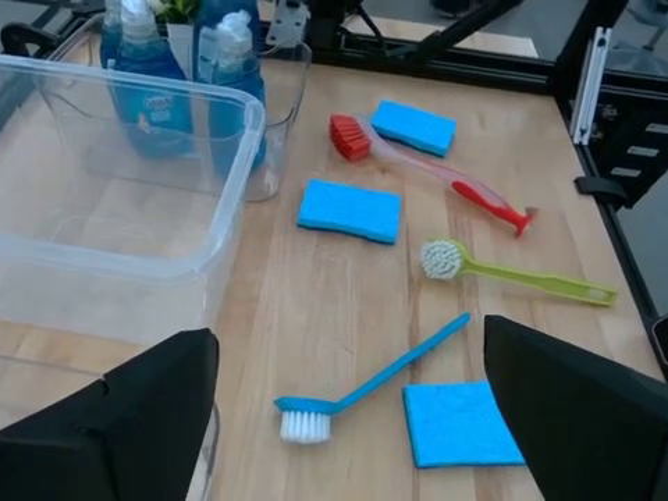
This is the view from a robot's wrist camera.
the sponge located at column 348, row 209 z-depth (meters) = 0.48
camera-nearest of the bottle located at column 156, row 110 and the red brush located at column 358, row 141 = bottle
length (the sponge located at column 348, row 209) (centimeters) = 10
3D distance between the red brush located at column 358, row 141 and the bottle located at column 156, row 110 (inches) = 9
